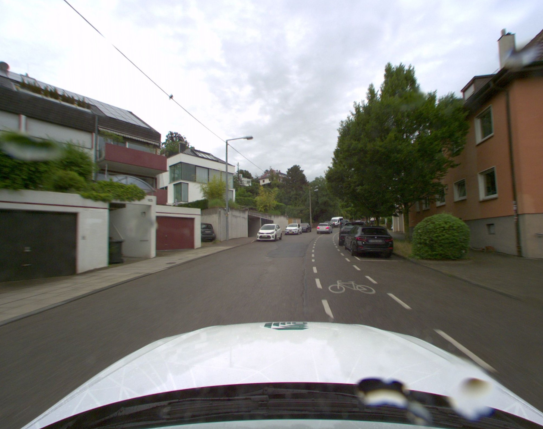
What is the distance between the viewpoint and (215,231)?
874 inches

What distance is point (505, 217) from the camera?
11.4 meters

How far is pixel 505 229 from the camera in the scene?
1136 centimetres

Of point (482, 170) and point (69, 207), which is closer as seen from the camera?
point (69, 207)

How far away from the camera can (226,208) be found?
2291 centimetres

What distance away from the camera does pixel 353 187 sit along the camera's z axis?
63.3 feet

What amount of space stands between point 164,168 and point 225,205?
708cm

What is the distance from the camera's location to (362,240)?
1180 cm

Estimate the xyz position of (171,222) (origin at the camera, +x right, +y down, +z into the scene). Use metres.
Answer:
(-6.27, 0.49, 16.93)

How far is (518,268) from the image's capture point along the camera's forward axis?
818cm

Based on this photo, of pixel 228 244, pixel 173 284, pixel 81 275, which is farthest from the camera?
pixel 228 244

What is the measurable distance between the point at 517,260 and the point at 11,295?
15447 millimetres

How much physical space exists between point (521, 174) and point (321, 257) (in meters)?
8.77

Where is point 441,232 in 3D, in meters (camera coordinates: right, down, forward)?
(6.75, 0.73, 10.15)

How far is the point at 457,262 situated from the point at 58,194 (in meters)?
14.4

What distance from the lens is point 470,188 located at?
1395 cm

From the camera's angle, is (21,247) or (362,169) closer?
(21,247)

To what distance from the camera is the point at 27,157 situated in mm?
8490

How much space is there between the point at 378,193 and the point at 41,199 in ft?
61.5

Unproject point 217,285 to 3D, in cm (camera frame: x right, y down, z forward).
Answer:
(-134, 176, 658)

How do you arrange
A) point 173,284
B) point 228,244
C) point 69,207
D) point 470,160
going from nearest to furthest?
point 173,284 → point 69,207 → point 470,160 → point 228,244

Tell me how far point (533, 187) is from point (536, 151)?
4.77 feet
